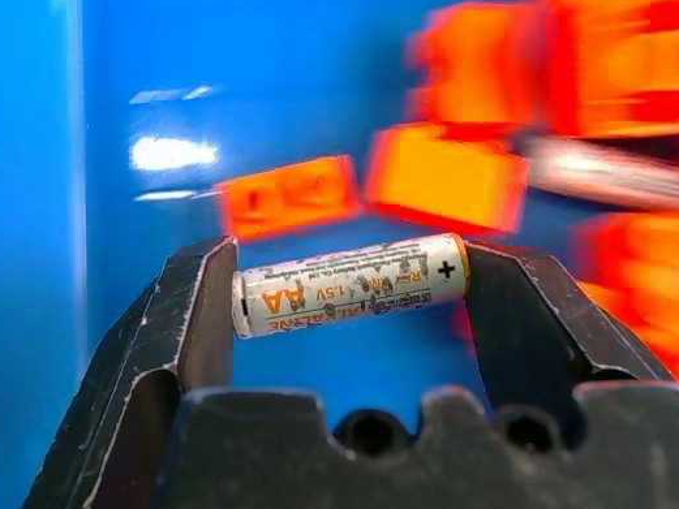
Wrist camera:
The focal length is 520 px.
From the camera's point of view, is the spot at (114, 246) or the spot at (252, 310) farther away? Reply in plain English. Between the spot at (114, 246) and the spot at (252, 310), the one that lies farther from the camera is the spot at (114, 246).
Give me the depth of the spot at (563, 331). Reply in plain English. The spot at (563, 331) sits 71 millimetres from the camera.
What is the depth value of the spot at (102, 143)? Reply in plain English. The distance between the lens and the spot at (102, 143) is 132 millimetres.
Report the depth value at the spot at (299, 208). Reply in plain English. The camera sees the spot at (299, 208) at a depth of 126 millimetres.
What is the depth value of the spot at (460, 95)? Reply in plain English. Relative to the camera, the spot at (460, 95) sits at a depth of 132 millimetres.
